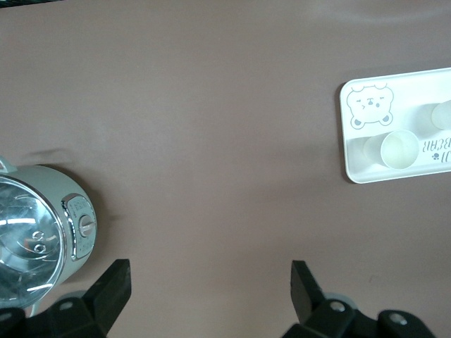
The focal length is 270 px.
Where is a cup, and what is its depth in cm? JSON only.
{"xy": [399, 148], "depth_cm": 51.7}
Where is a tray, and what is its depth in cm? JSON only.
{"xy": [361, 172], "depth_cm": 59.2}
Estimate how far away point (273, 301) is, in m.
0.621
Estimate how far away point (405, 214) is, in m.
0.611
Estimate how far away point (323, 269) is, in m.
0.617
